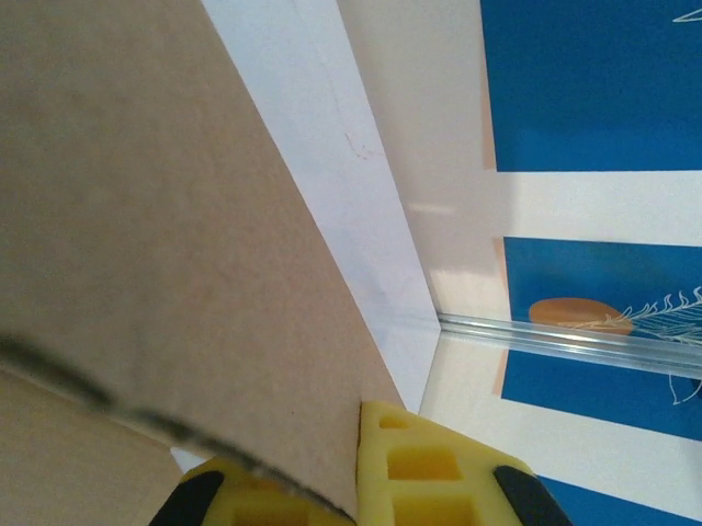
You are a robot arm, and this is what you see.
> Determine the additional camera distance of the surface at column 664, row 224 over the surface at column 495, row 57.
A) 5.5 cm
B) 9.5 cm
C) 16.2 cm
B
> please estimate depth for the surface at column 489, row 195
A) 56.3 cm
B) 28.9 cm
A
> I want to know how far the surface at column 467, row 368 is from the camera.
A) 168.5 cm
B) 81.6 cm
B
